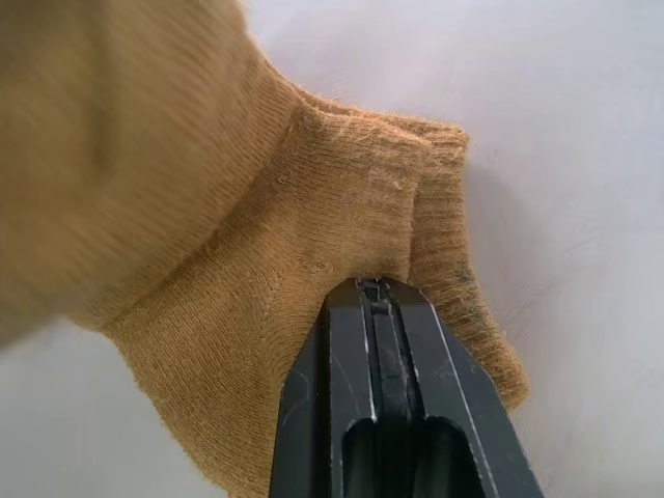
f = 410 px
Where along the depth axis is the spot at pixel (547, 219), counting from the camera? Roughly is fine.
0.11 m

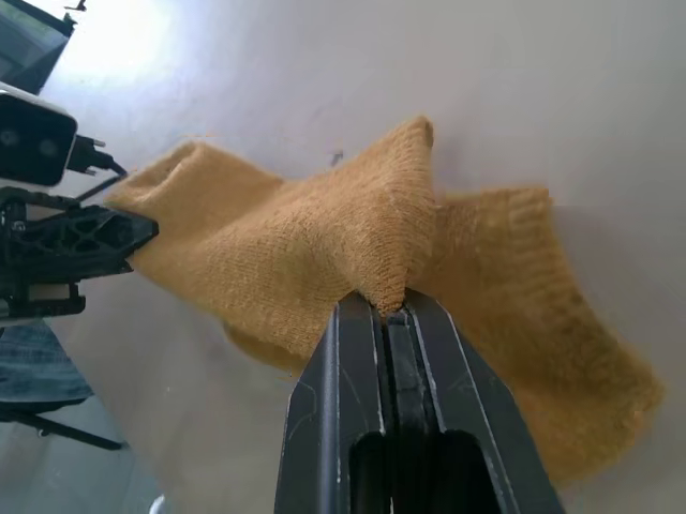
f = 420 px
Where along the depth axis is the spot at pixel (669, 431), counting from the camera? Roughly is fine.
0.10 m

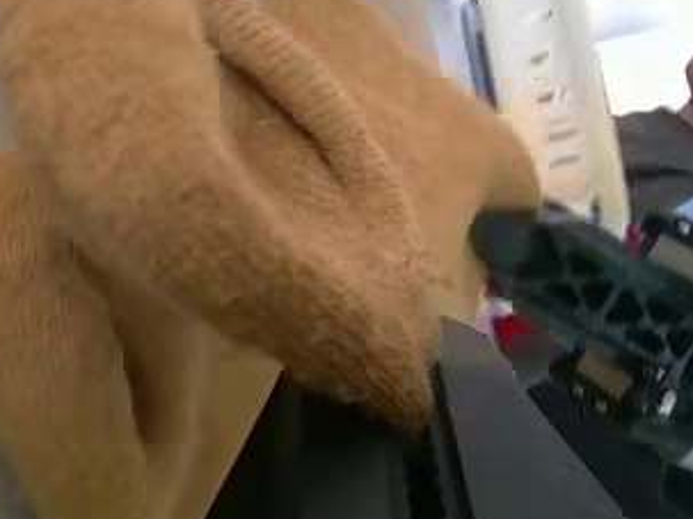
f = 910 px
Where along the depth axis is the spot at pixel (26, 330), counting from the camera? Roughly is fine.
0.11 m

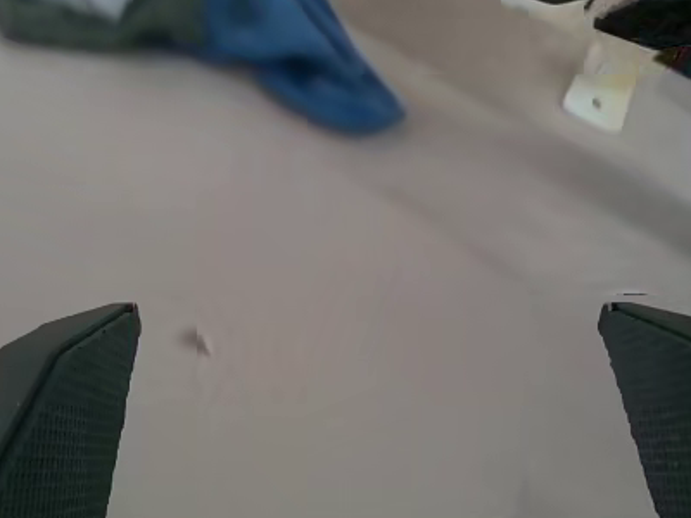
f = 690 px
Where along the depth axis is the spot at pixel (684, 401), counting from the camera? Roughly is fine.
0.08 m

